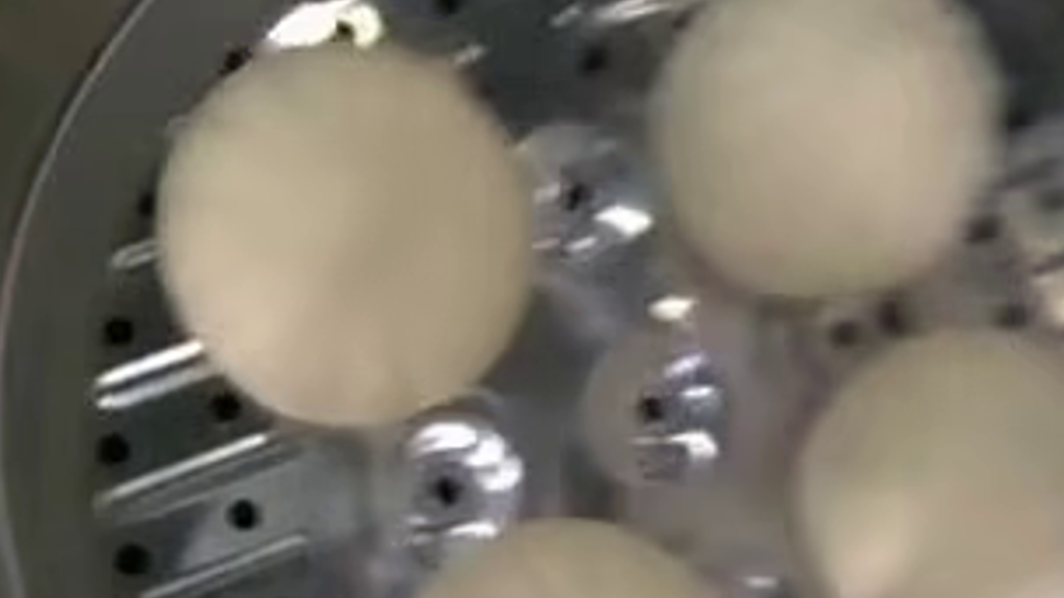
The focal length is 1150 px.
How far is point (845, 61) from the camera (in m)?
0.231
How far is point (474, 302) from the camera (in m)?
0.219
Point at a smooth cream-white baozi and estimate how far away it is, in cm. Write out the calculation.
Location: (344, 190)
Opposite edges: (344, 47), (344, 424)
Span in the image = 424 - 47 = 377 px
Real span ≈ 7.0 cm
Depth = focal length × real span / span in the image = 1150 × 7.0 / 377 = 21.4 cm
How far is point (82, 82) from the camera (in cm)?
23.0
